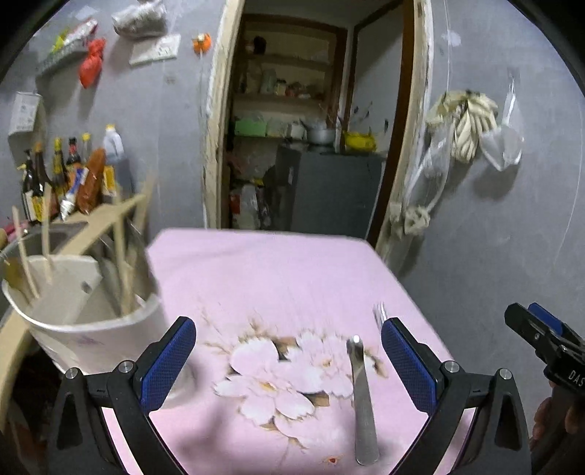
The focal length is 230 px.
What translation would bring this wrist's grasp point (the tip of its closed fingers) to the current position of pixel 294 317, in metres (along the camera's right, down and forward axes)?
(0.007, 0.046, 0.153)

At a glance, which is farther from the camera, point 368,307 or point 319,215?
point 319,215

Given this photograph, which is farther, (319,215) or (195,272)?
(319,215)

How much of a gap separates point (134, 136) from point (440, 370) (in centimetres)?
83.3

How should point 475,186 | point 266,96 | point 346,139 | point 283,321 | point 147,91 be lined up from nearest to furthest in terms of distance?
1. point 283,321
2. point 147,91
3. point 475,186
4. point 346,139
5. point 266,96

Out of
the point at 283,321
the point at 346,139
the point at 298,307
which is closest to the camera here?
the point at 283,321

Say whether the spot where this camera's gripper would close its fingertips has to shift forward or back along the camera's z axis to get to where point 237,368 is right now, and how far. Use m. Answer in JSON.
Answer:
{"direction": "forward", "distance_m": 0.079}

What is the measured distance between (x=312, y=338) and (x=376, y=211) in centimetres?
84.5

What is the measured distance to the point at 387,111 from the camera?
1038mm

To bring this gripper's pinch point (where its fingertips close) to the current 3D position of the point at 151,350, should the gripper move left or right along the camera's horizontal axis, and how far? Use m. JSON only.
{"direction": "left", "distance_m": 0.056}

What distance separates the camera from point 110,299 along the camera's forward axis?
0.448 ft

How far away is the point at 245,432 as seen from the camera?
0.150 meters

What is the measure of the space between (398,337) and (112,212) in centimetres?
69.0

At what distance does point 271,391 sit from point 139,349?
0.134 m

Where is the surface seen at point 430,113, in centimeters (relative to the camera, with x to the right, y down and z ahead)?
(51.4, -51.4, 57.6)

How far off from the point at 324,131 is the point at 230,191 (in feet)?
2.631

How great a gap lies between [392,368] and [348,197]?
1.069 metres

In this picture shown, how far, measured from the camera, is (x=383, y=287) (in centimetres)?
37.2

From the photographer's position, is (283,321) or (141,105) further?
(141,105)

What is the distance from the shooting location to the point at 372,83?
112.2cm

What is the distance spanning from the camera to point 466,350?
21.57 inches

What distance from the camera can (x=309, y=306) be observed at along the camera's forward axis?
1.004ft

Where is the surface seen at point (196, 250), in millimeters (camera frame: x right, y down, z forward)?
(-164, -8, 376)

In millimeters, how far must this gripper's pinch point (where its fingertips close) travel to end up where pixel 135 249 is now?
100

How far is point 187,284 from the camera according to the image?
296 millimetres

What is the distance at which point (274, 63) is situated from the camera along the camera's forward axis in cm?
142.8

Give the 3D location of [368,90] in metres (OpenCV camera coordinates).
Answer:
(0.553, -1.146, 1.187)
